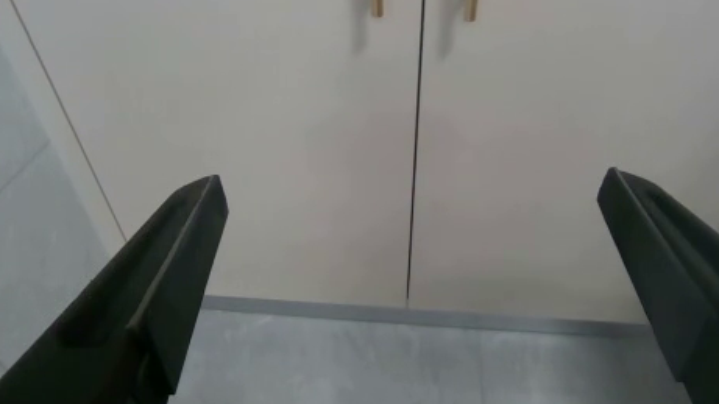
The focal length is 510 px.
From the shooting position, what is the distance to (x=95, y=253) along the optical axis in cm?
69.1

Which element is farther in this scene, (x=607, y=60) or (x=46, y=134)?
(x=46, y=134)

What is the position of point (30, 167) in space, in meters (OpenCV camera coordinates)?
(-0.371, -0.038, 0.571)

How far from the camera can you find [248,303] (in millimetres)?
836

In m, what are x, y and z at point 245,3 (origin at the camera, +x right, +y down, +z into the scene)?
(-0.103, -0.179, 0.460)

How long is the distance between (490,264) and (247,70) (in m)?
0.378

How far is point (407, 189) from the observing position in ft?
1.901

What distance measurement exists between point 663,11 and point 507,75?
0.453 ft

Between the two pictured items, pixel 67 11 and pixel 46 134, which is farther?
pixel 46 134

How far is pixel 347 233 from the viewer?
63.6 cm

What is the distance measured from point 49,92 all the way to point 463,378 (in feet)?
2.165

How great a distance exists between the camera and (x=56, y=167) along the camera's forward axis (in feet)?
2.000

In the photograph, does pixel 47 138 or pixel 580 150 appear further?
pixel 47 138

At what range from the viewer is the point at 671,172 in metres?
0.518

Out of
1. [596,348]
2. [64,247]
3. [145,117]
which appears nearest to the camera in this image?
[145,117]

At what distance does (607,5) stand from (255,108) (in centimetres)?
34.6

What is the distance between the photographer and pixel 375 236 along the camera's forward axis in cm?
63.5

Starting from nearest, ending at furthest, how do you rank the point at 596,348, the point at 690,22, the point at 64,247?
1. the point at 690,22
2. the point at 64,247
3. the point at 596,348

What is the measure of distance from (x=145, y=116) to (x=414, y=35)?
30.5 cm

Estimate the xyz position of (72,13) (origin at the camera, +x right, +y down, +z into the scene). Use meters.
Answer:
(-0.275, -0.181, 0.488)

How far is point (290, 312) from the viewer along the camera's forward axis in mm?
842

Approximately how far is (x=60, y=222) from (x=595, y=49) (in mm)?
626

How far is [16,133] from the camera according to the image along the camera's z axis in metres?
0.548
